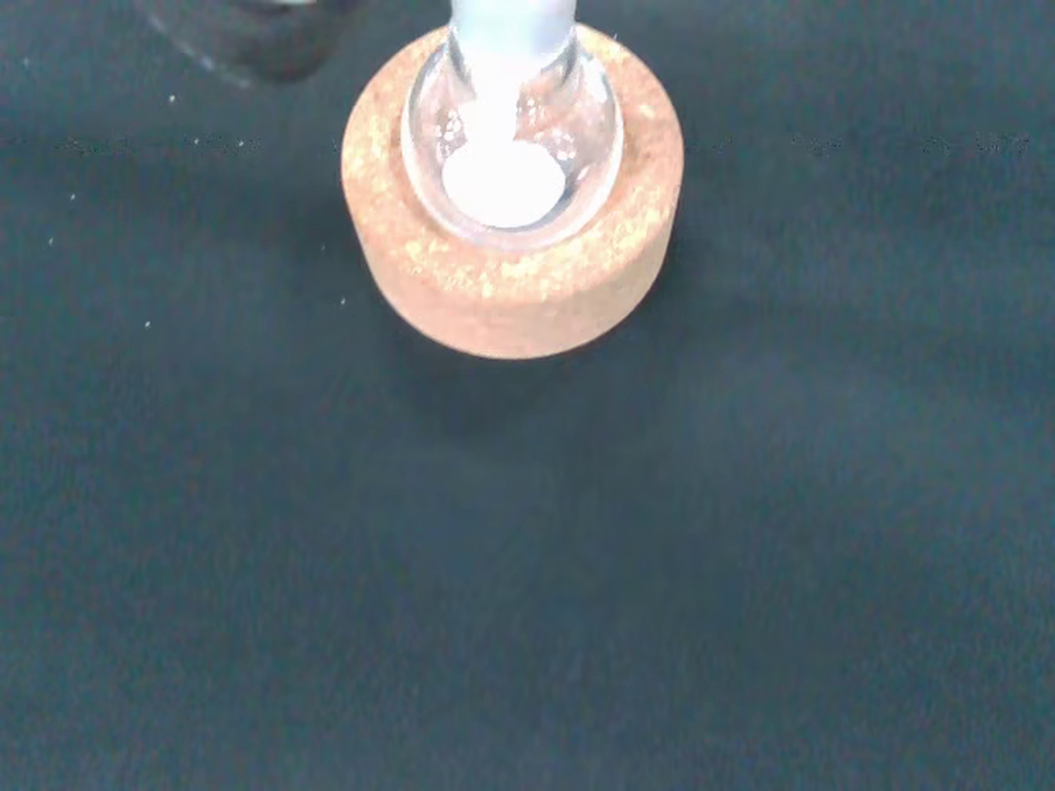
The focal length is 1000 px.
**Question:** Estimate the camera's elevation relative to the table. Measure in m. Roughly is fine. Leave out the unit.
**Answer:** 0.22

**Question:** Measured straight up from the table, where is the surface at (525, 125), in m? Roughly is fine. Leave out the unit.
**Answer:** 0.04

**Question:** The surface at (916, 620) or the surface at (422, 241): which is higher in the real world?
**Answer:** surface at (422, 241)

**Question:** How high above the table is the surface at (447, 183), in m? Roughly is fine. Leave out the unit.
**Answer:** 0.03

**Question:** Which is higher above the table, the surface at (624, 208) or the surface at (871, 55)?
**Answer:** surface at (624, 208)

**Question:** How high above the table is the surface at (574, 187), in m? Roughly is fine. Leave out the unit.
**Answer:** 0.03

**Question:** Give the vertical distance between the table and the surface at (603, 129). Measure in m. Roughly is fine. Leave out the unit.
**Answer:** 0.03

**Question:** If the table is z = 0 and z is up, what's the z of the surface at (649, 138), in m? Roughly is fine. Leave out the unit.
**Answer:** 0.03

